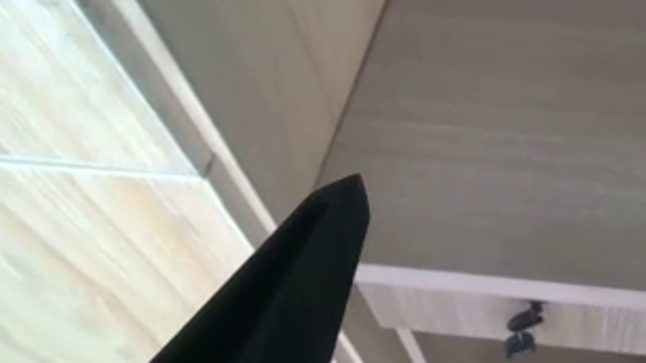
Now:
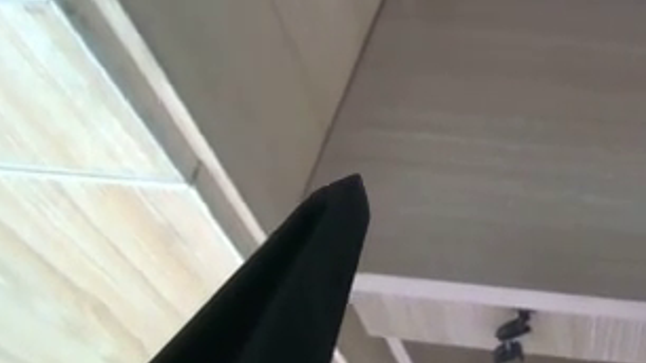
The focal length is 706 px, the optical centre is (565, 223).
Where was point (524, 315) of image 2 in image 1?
[536, 306]
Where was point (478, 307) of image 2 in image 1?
[489, 298]
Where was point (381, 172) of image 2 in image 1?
[392, 163]
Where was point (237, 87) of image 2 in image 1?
[249, 79]
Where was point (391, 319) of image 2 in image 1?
[402, 311]
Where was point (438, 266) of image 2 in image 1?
[449, 258]
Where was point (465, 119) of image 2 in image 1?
[475, 110]
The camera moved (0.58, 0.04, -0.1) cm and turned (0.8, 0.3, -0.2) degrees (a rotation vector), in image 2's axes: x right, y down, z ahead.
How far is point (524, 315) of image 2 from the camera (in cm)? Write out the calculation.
Same point in image 1: (536, 306)
Lens distortion: small
Corrected for the turn = (536, 306) rotated by (-0.8, -0.3, 0.2) degrees = (532, 316)
Parallax in x = 532 - 524 = 8 px, too small to triangulate
Estimated depth ~ 53.1 cm
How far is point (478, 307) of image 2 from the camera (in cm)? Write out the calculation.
Same point in image 1: (489, 298)
Lens distortion: small
Corrected for the turn = (489, 298) rotated by (-0.8, -0.3, 0.2) degrees = (485, 308)
Parallax in x = 485 - 478 = 7 px, too small to triangulate
Estimated depth ~ 54.4 cm
